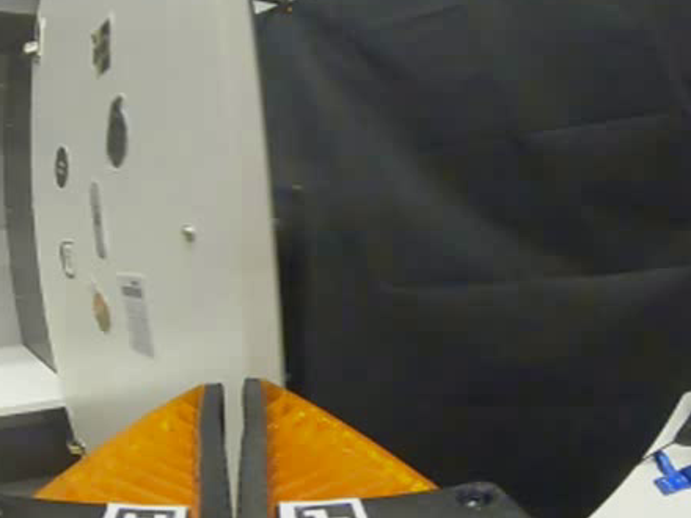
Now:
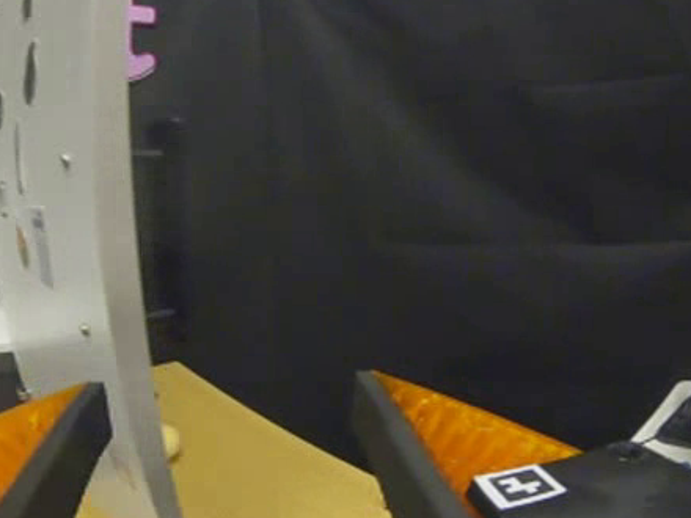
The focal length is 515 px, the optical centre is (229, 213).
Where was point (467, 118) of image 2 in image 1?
[469, 161]
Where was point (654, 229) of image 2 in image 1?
[651, 256]
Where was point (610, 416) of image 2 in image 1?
[624, 428]
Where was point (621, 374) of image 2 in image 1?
[627, 391]
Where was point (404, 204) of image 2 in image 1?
[411, 246]
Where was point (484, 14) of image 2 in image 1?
[483, 61]
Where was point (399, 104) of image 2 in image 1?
[401, 149]
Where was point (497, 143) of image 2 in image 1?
[499, 184]
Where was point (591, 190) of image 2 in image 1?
[591, 224]
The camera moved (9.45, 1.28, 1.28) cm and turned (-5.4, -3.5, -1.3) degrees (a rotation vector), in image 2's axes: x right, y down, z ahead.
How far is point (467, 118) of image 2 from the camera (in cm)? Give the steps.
Same point in image 1: (469, 161)
Lens distortion: too large to triangulate
Estimated depth ≈ 95.3 cm
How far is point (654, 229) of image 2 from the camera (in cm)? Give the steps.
Same point in image 1: (651, 256)
Lens distortion: too large to triangulate
Estimated depth ≈ 64.6 cm
